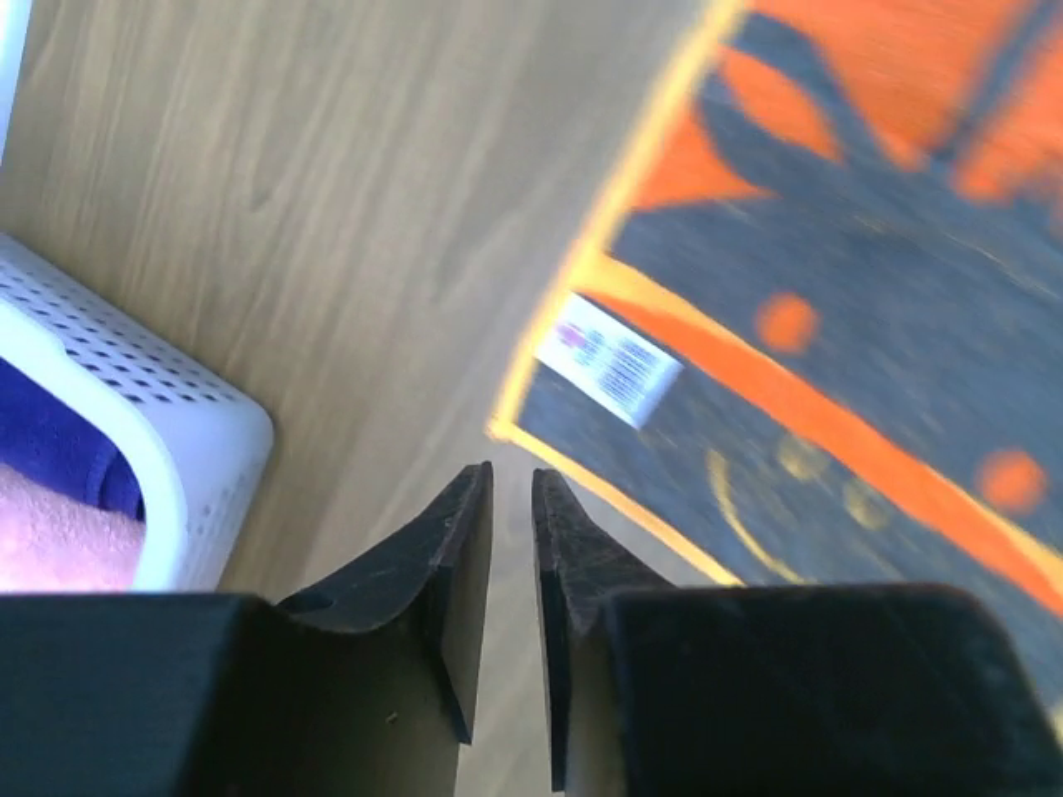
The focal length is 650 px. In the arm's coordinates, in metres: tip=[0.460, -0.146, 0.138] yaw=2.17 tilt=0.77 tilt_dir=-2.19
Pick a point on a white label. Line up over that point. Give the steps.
White label: pixel (588, 347)
Where the gripper would land: (613, 398)
Error right in the picture ≈ -0.011 m
Error up in the picture ≈ 0.020 m
Picture right, in the arm's axes = (cos(yaw), sin(yaw)) = (cos(2.17), sin(2.17)) = (-0.564, 0.826)
Picture up, in the arm's axes = (-sin(yaw), cos(yaw)) = (-0.826, -0.564)
Move = error right × picture right + error up × picture up = -0.011 × (-0.564, 0.826) + 0.020 × (-0.826, -0.564) = (-0.010, -0.020) m
Target = tip + move = (0.460, -0.146) + (-0.010, -0.020) = (0.450, -0.166) m
Length of the move = √((-0.010)² + (-0.020)²) = 0.022 m
Already lined up (within 0.02 m)? 0.022 ≥ 0.02, so no
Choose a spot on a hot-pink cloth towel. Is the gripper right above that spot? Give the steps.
Hot-pink cloth towel: pixel (60, 543)
Where the gripper would land: (613, 398)
Error right in the picture ≈ -0.218 m
Error up in the picture ≈ -0.061 m
Picture right, in the arm's axes = (cos(yaw), sin(yaw)) = (cos(2.17), sin(2.17)) = (-0.564, 0.826)
Picture up, in the arm's axes = (-sin(yaw), cos(yaw)) = (-0.826, -0.564)
Move = error right × picture right + error up × picture up = -0.218 × (-0.564, 0.826) + (-0.061) × (-0.826, -0.564) = (0.173, -0.146) m
Target = tip + move = (0.460, -0.146) + (0.173, -0.146) = (0.633, -0.292) m
Length of the move = √(0.173² + (-0.146)²) = 0.226 m
Lined up (within 0.02 m)? 0.226 ≥ 0.02, so no
